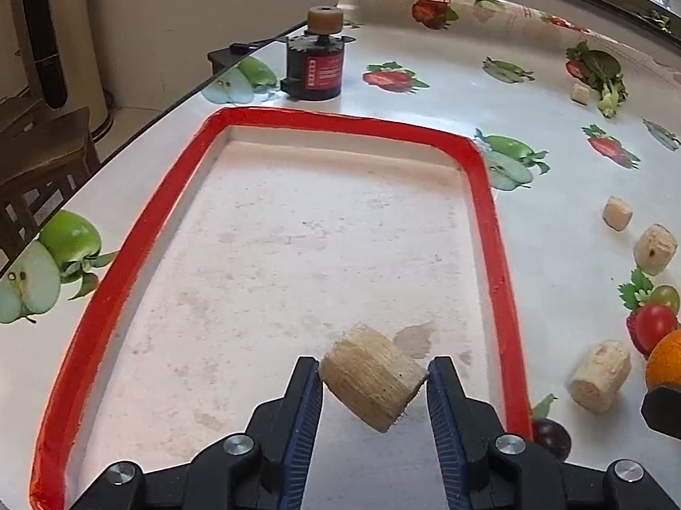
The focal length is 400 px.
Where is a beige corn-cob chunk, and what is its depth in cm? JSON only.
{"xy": [371, 376], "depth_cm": 10.9}
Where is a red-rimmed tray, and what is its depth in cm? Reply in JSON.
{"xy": [498, 255], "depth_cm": 22.2}
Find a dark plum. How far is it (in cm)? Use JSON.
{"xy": [550, 434], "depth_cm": 16.0}
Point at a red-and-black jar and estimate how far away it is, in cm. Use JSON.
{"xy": [318, 66], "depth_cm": 34.4}
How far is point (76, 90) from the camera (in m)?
1.33
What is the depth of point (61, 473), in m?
0.12
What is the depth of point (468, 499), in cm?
6.9
